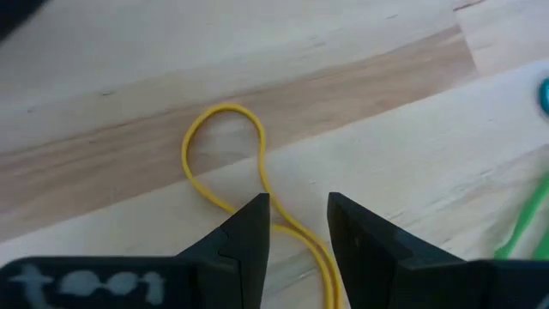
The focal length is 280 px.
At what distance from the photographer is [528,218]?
0.449 feet

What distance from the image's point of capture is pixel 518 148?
0.141 m

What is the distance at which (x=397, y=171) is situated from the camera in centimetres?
12.7

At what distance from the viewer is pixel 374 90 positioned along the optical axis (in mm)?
129

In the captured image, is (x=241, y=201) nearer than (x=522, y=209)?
Yes

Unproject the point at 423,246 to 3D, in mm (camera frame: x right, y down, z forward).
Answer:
(34, 21, 64)

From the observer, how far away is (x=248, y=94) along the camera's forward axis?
0.117 m

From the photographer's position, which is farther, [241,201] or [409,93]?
[409,93]

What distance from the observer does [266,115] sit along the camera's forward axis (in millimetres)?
118

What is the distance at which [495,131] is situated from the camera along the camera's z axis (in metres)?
0.140

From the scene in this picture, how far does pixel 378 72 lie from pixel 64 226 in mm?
144

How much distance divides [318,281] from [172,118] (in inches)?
3.51

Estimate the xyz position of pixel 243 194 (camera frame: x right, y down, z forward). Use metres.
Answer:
(-0.013, 0.015, 0.112)

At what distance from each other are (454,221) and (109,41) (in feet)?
0.554

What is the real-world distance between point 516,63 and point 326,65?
10.8 cm

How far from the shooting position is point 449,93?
0.137 meters

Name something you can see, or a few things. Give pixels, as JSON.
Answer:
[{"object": "yellow band", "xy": [225, 154]}]
